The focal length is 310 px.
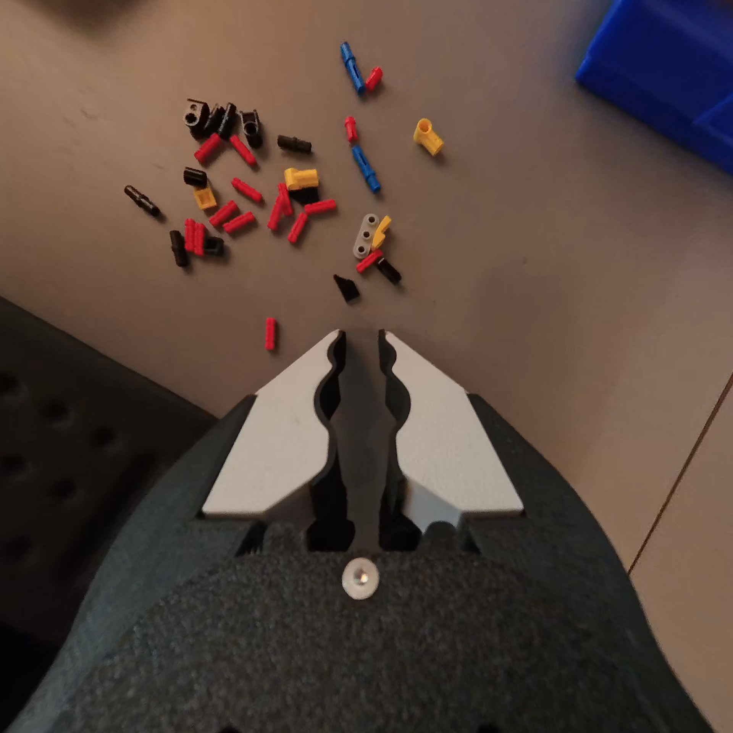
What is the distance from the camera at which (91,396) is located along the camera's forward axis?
0.129 m

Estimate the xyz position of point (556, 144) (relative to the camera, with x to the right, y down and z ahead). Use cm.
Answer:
(10.4, -12.1, 16.9)

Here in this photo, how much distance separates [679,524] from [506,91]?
0.837 ft

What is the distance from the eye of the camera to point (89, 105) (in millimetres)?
148

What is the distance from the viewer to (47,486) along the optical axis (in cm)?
12.0

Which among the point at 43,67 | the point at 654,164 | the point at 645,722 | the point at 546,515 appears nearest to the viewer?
the point at 645,722

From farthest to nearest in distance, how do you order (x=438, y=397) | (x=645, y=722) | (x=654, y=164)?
(x=654, y=164)
(x=438, y=397)
(x=645, y=722)

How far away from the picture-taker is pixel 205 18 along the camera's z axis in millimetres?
154

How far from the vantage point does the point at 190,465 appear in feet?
0.239

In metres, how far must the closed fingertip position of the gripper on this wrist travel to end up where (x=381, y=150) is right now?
0.098

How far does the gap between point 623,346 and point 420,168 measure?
14.6cm

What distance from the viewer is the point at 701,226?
0.573 ft

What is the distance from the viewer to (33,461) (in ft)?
0.396

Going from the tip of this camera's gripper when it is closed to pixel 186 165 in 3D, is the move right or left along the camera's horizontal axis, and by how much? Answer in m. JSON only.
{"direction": "left", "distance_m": 0.088}

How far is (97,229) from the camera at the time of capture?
0.481ft

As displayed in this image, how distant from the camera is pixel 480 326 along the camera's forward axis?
163mm

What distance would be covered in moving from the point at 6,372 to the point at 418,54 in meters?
0.244

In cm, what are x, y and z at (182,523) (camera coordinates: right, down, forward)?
(-3.7, 3.1, 6.1)

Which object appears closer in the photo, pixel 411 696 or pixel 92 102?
pixel 411 696

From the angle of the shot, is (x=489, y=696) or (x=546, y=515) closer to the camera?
(x=489, y=696)

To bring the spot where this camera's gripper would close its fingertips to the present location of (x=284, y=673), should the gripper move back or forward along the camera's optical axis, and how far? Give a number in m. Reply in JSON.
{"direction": "back", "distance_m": 0.112}

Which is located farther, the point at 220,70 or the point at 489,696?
the point at 220,70

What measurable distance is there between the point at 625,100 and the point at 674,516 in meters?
0.226

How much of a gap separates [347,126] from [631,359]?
0.195 metres

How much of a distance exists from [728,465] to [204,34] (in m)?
0.361

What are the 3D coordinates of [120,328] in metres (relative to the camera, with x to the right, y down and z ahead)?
(-0.117, -0.018, 0.146)

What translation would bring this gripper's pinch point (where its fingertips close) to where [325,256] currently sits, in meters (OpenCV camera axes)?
(-0.020, -0.041, 0.004)
